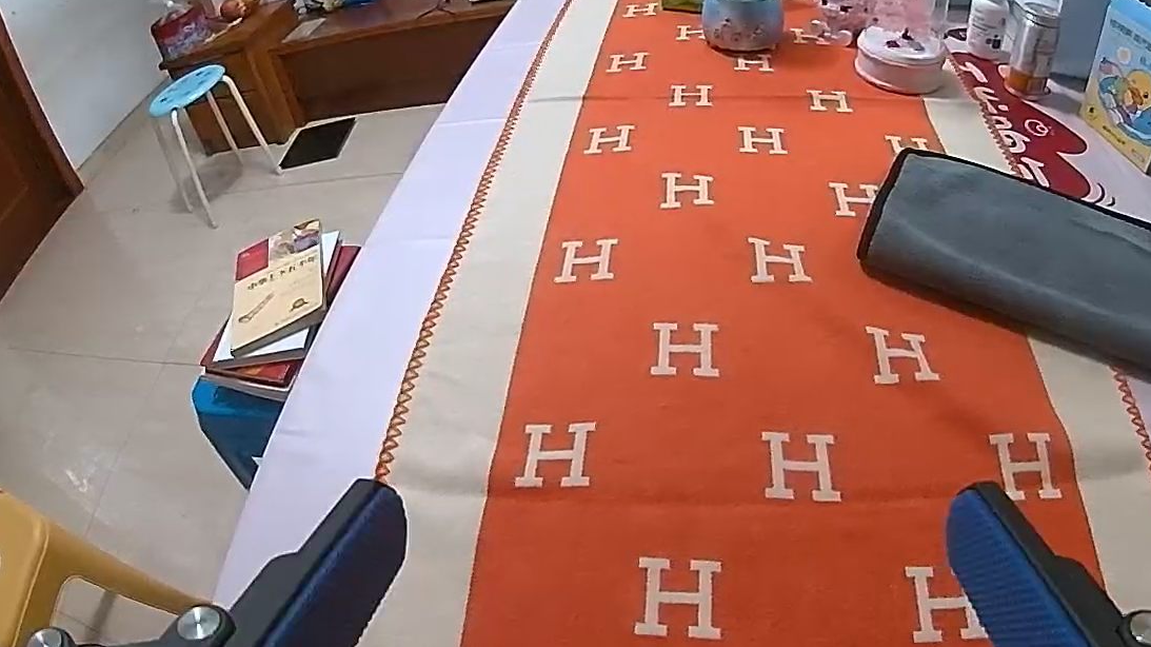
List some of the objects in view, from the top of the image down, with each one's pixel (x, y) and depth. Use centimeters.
1. blue plastic stool: [171, 102]; 161.8 cm
2. book: [278, 289]; 78.6 cm
3. book: [291, 347]; 73.6 cm
4. book: [274, 381]; 72.6 cm
5. blue plastic stool: [239, 427]; 77.2 cm

